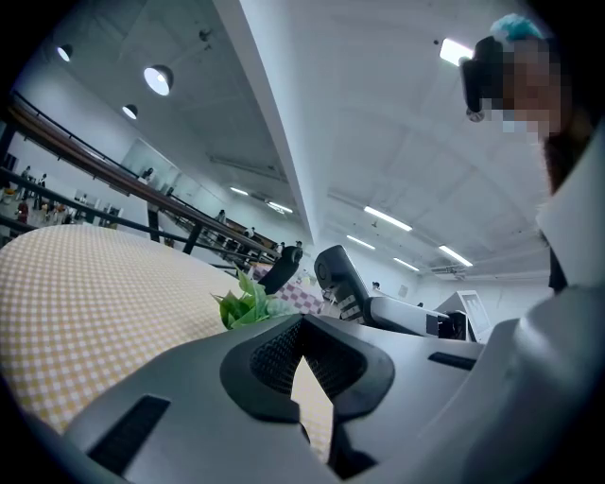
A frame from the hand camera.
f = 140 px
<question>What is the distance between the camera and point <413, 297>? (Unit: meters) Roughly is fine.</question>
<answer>5.2 meters</answer>
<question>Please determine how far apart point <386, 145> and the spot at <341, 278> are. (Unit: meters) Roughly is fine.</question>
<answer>3.2 meters</answer>
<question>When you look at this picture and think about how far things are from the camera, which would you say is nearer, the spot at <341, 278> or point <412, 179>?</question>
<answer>the spot at <341, 278></answer>
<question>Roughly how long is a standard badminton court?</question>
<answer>About 13.4 m</answer>
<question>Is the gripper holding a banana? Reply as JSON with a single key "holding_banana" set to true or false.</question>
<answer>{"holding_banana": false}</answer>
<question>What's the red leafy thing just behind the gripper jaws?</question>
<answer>The leafy thing is green, not red</answer>
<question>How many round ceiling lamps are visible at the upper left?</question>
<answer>Three</answer>
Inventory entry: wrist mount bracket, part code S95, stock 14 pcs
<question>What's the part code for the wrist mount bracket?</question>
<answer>S95</answer>
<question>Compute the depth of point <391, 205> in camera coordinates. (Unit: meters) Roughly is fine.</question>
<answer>3.7 meters</answer>
